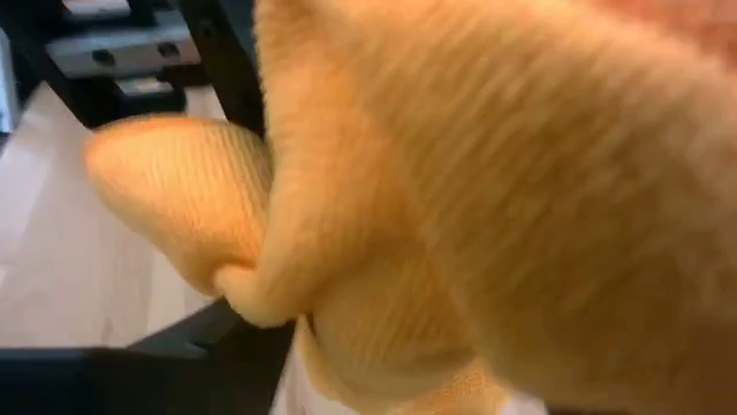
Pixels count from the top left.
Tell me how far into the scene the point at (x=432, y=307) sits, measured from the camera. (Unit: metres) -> ~0.064 metres
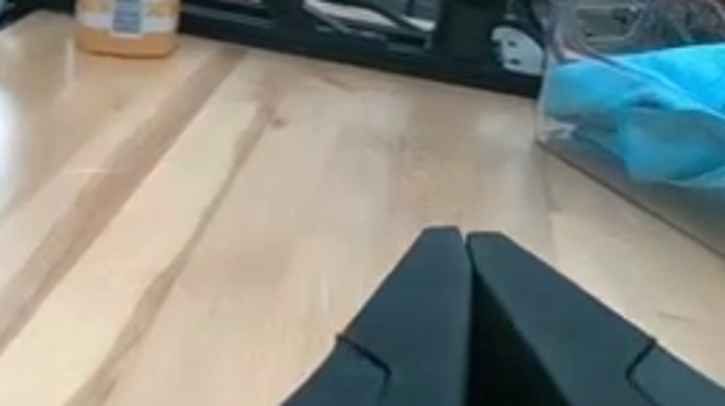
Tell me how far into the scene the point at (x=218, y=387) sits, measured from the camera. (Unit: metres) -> ~0.368 metres
